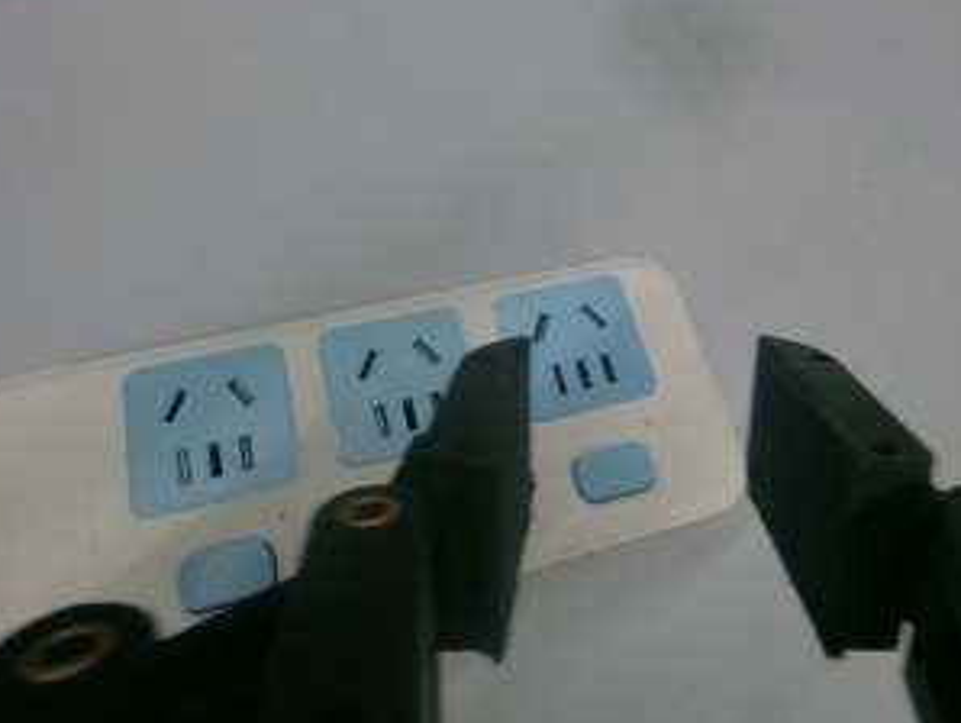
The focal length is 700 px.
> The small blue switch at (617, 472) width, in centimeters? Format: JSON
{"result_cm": 1.2}
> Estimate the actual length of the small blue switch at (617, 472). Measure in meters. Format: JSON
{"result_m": 0.019}
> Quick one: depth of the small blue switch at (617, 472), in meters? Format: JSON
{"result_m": 0.162}
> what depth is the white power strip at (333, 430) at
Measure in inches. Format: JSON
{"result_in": 6.2}
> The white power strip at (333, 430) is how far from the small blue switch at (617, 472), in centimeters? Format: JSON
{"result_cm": 6.5}
